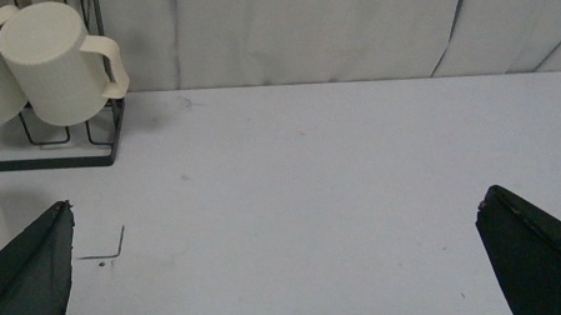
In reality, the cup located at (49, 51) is 8.5 cm wide.
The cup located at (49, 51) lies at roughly 42.2 cm from the camera.
